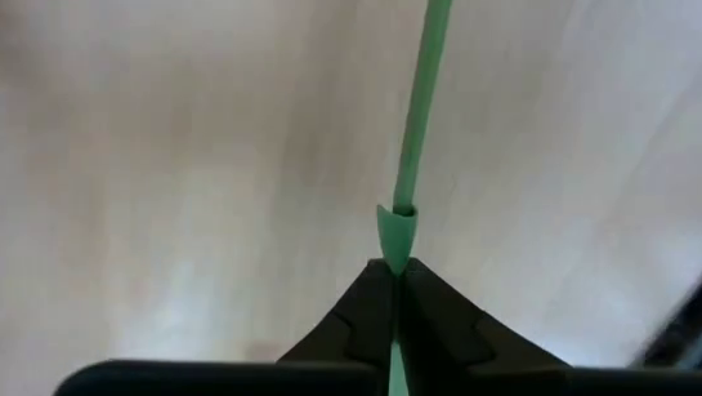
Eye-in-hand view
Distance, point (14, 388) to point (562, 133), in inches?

Around 7 in

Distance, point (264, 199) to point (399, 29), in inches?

Around 2 in

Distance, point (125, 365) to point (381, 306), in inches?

Around 2 in

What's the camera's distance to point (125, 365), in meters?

Around 0.04 m

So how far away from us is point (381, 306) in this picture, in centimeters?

Around 8 cm

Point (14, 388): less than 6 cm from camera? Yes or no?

No

